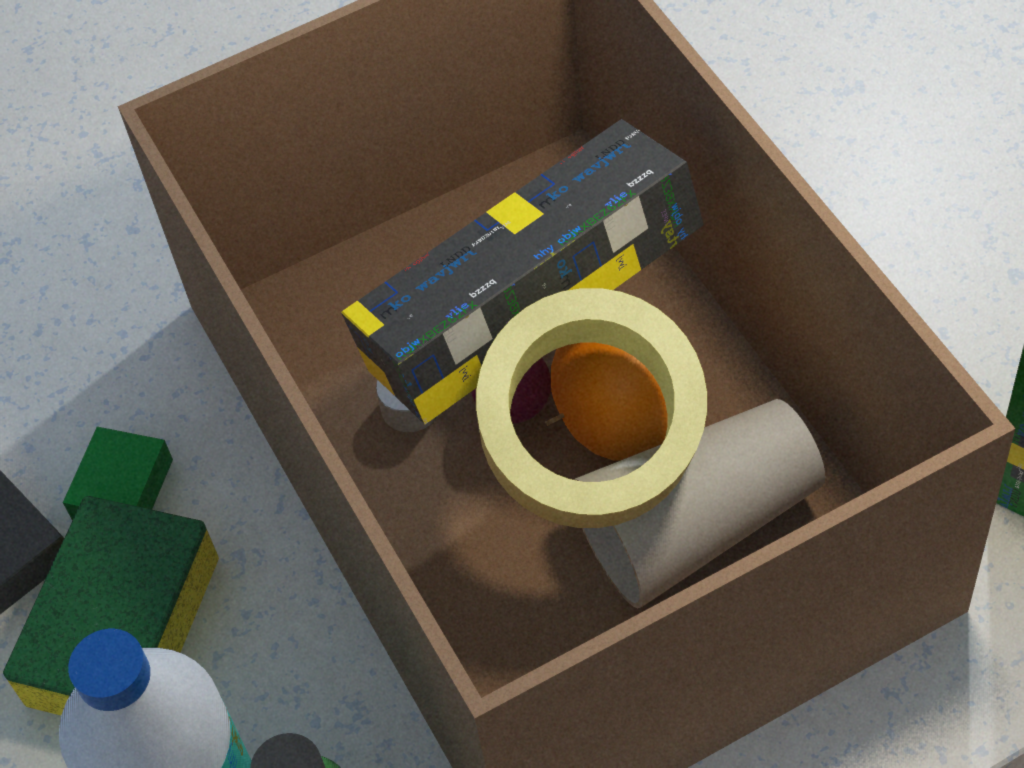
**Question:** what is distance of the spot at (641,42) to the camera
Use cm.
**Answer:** 100 centimetres

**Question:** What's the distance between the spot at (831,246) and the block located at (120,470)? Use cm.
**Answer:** 39 centimetres

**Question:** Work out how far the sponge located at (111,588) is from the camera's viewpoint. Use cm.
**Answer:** 97 centimetres

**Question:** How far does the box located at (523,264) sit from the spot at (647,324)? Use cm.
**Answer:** 7 centimetres

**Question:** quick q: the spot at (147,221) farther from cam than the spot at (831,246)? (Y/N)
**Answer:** Y

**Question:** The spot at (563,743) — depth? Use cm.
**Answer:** 83 centimetres

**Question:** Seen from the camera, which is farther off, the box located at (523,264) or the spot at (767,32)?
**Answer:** the spot at (767,32)

